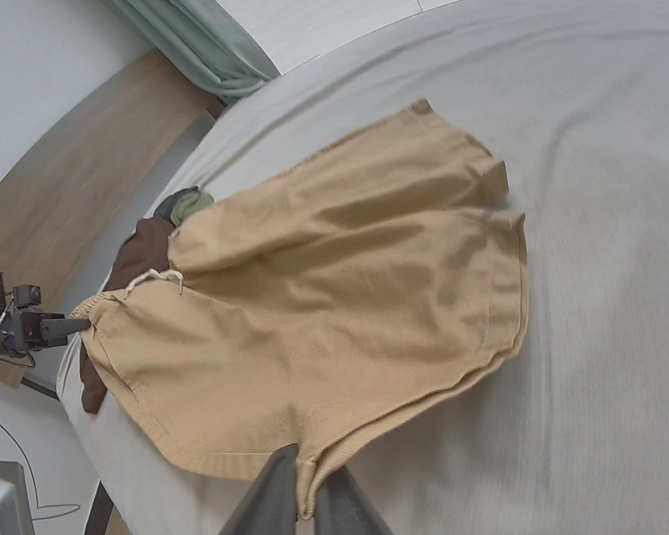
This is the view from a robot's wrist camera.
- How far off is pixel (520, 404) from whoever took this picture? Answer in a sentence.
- Pixel (520, 404) has a depth from the camera of 13.2 centimetres.
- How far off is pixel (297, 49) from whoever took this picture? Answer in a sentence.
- Pixel (297, 49) has a depth from the camera of 110.5 centimetres.
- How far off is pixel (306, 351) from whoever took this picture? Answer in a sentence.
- Pixel (306, 351) has a depth from the camera of 20.5 centimetres.
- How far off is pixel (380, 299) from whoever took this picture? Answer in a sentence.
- Pixel (380, 299) has a depth from the camera of 19.6 centimetres.
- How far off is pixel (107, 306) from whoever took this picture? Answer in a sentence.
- Pixel (107, 306) has a depth from the camera of 28.7 centimetres.
